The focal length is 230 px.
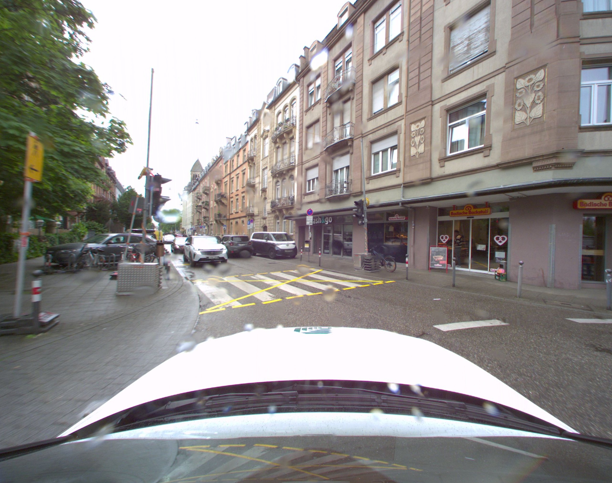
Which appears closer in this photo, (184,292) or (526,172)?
(184,292)

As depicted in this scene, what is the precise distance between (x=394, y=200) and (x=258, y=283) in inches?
333

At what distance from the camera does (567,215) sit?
23.4 feet

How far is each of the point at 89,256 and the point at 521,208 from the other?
16.0 metres

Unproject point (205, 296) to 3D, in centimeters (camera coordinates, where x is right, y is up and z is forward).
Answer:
(-272, -146, 629)

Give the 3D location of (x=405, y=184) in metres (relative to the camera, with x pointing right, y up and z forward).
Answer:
(4.97, 2.82, 11.47)

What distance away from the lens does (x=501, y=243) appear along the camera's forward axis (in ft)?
28.8

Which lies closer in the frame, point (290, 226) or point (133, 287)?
point (133, 287)

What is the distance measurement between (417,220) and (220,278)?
915cm

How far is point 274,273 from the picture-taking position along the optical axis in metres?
9.84

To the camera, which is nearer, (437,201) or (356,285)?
(356,285)

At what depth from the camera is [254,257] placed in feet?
55.5

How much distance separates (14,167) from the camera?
20.3 feet

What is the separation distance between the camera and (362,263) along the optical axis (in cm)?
1071

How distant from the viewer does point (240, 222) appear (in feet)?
111

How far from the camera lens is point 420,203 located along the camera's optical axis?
393 inches

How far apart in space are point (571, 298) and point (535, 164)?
171 inches

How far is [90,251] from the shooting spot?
9084 millimetres

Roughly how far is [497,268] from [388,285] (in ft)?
15.6

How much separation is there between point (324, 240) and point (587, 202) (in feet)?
49.1

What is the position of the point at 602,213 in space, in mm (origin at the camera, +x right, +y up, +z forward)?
(9428, 876, 7194)

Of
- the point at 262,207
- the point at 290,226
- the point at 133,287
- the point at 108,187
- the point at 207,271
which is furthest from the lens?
the point at 262,207

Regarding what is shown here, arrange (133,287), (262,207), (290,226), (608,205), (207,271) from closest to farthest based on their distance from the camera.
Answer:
(133,287), (608,205), (207,271), (290,226), (262,207)
